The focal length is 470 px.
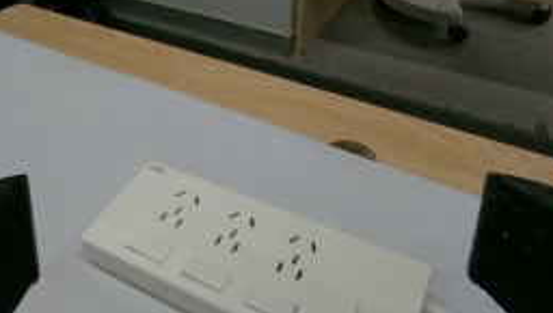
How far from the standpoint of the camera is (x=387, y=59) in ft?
5.49

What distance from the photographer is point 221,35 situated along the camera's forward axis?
68.17 inches

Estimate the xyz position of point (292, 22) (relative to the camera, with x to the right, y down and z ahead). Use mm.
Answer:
(49, -445, 1585)

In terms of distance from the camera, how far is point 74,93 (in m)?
0.46

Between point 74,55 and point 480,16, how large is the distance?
1.73 meters

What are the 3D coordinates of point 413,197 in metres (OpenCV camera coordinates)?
(0.102, 0.031, 0.373)

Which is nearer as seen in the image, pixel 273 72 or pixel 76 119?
pixel 76 119

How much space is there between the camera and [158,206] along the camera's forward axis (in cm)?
32.5

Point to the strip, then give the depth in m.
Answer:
(262, 279), 0.286 m

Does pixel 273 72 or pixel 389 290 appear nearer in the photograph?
pixel 389 290

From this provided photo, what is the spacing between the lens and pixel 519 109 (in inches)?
58.41

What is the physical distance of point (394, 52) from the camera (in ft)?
5.59

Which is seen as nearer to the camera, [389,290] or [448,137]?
[389,290]

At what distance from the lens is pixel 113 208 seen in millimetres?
323

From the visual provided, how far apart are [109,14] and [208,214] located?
145.5 cm

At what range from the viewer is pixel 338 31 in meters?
1.81

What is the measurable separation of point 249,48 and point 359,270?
4.867ft

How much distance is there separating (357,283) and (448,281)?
71 mm
